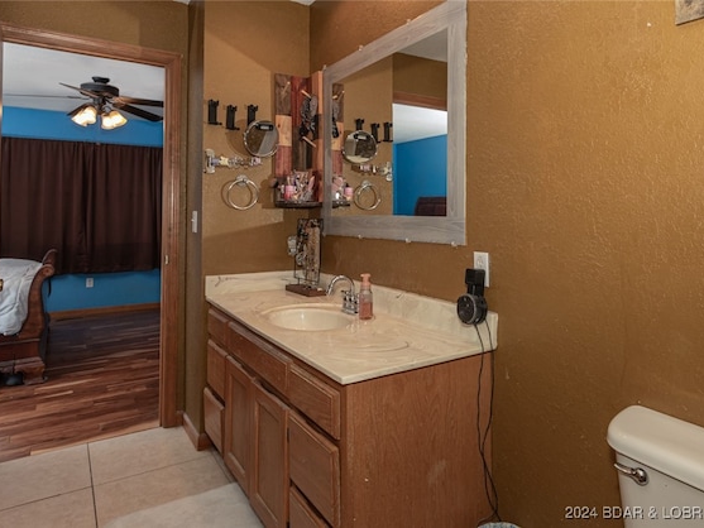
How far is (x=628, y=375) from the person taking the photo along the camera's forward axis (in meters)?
1.19

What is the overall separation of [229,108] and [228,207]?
525 millimetres

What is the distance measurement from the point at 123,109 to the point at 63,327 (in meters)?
2.52

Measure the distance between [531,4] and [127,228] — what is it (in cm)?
561

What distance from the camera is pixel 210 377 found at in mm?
2257

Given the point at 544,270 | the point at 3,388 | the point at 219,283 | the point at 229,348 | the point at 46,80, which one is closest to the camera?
the point at 544,270

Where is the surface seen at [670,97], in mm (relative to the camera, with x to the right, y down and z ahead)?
(754, -395, 1103)

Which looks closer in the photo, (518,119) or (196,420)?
(518,119)

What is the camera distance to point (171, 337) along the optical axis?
2.63 m

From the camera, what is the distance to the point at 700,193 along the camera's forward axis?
106 centimetres

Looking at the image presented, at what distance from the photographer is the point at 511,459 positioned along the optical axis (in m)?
1.48

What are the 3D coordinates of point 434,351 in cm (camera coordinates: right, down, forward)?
(25, 27, 142)

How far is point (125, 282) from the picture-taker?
5862 millimetres

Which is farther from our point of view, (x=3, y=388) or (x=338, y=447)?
(x=3, y=388)

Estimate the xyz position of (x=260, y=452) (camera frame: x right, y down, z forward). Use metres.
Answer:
(-0.34, 0.71, 1.69)

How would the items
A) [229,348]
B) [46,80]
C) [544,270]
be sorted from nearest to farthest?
[544,270] < [229,348] < [46,80]

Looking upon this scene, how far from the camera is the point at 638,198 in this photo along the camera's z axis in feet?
3.81

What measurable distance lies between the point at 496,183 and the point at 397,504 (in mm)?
1035

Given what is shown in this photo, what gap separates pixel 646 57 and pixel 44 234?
19.7 feet

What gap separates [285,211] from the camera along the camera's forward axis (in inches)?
103

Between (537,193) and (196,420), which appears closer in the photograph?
(537,193)

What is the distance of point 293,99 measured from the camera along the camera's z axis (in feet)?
8.38

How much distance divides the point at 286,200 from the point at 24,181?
4421mm
